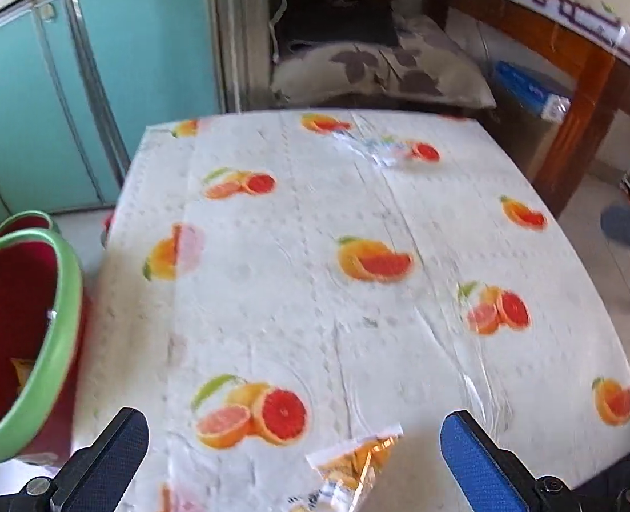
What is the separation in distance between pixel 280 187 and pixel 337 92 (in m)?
0.43

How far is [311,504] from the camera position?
0.18 meters

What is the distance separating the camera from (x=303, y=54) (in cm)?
69.8

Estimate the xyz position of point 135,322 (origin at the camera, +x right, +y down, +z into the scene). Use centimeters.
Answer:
(-14.9, 5.2, 26.1)

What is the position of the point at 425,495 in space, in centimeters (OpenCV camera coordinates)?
(7.8, 15.8, 18.8)

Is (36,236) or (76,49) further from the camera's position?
(76,49)

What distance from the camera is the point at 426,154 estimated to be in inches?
17.69

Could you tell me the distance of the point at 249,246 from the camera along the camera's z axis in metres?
0.32

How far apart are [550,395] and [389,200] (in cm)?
25.6

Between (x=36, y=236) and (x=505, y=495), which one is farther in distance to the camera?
(x=36, y=236)

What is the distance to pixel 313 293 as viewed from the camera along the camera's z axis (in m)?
0.29

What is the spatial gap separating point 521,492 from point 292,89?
761mm

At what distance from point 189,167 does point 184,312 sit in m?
0.20

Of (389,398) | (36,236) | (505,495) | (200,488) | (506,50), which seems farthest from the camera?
(506,50)

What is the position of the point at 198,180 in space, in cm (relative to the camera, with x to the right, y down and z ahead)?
(-13.2, -9.0, 38.3)

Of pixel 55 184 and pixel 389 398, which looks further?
pixel 55 184

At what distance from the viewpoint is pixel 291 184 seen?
38.3 centimetres

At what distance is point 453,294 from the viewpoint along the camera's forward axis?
0.30m

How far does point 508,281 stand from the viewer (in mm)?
317

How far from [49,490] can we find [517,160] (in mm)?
1365

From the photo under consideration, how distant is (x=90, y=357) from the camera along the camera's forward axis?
0.24 m

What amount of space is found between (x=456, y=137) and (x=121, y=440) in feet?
1.81

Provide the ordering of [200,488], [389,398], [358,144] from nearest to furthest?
[200,488], [389,398], [358,144]
